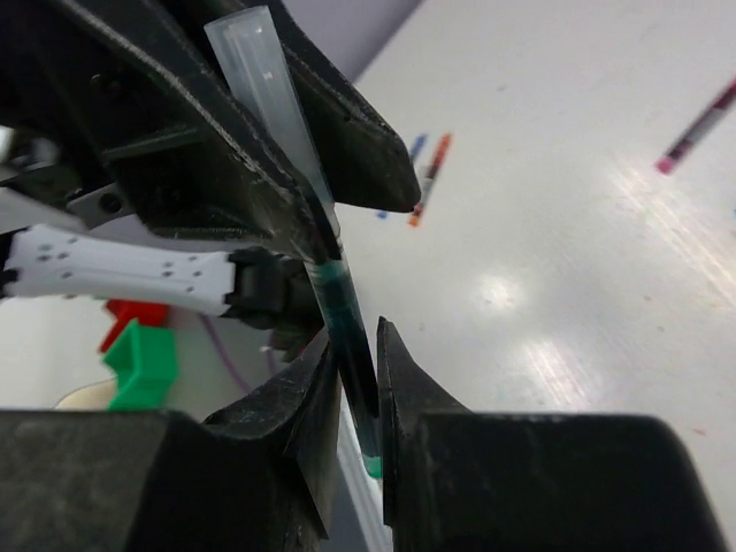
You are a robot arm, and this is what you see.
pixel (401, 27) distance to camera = 64.1 cm.
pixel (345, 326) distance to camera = 11.7 cm.
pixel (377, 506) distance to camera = 48.9 cm.
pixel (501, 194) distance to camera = 47.4 cm.
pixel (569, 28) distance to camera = 46.3 cm.
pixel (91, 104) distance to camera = 11.0 cm.
